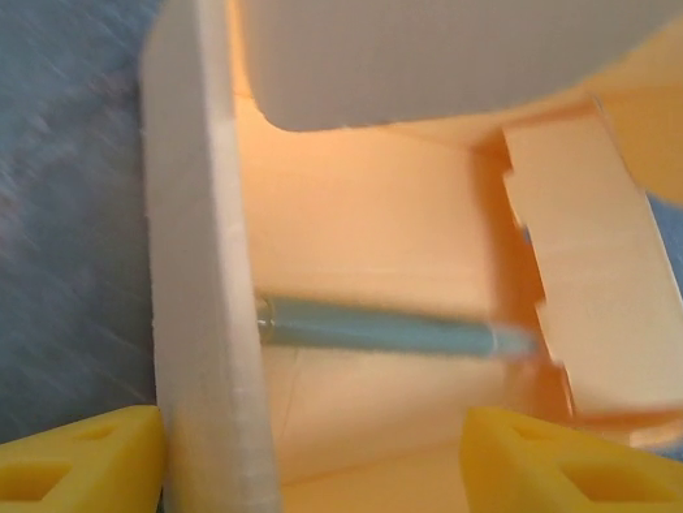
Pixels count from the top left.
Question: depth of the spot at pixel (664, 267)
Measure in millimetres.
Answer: 165

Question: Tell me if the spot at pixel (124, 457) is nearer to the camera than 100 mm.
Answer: Yes.

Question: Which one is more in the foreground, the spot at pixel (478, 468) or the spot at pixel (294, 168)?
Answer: spot at pixel (478, 468)

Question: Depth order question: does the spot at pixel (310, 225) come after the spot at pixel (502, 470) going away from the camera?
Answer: Yes.

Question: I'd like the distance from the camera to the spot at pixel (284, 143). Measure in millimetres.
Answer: 136

